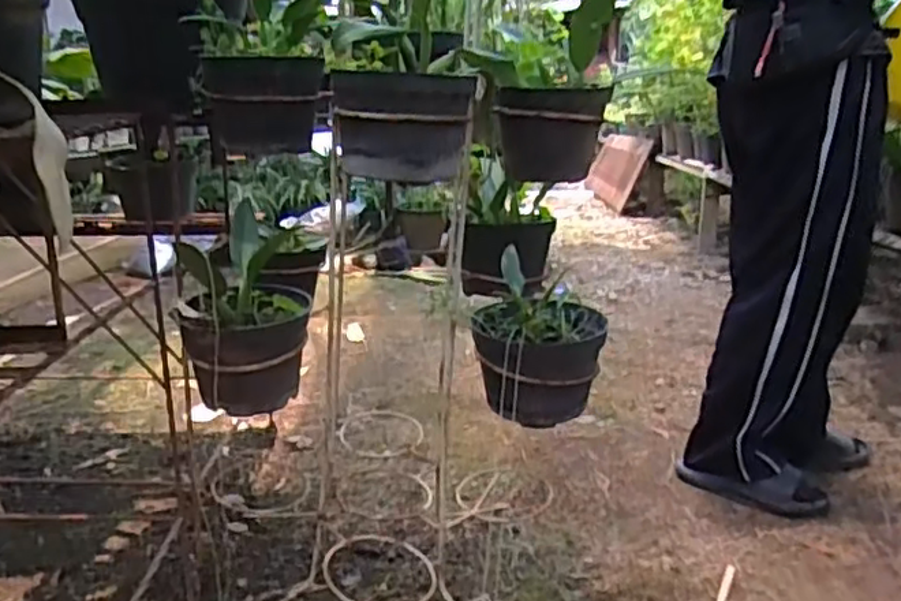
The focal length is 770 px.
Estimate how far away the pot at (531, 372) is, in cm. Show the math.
Opposite edges: (471, 334), (608, 334)
Actual span ≈ 15.2 cm
Span in the image = 608 - 471 = 137 px
Depth = focal length × actual span / span in the image = 770 × 15.2 / 137 = 85.4 cm
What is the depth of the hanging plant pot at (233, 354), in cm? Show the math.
Opposite edges: (172, 315), (310, 315)
Actual span ≈ 15.3 cm
Span in the image = 310 - 172 = 138 px
Depth = focal length × actual span / span in the image = 770 × 15.3 / 138 = 85.4 cm
